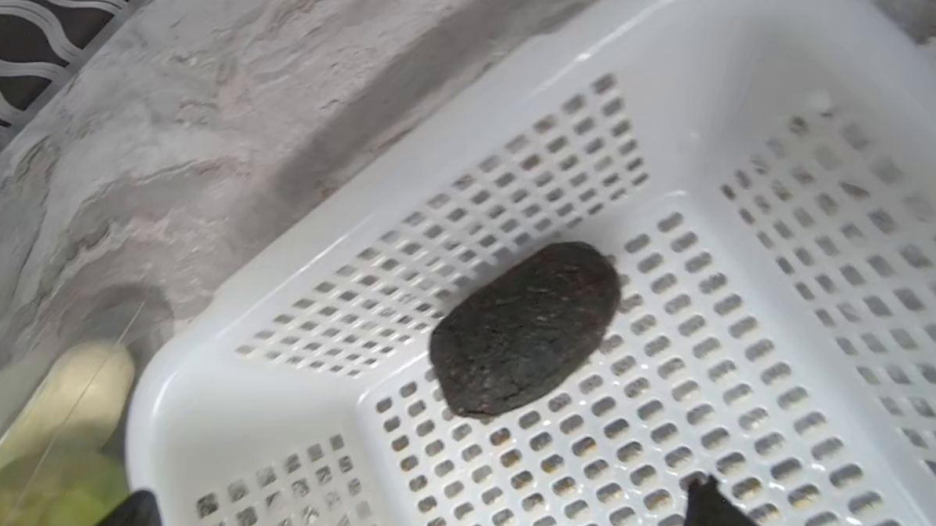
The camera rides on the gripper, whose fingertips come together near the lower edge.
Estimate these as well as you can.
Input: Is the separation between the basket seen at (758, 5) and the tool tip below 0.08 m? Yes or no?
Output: No.
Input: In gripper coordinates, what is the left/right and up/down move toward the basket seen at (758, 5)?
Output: Right: 0.087 m; up: 0.072 m.
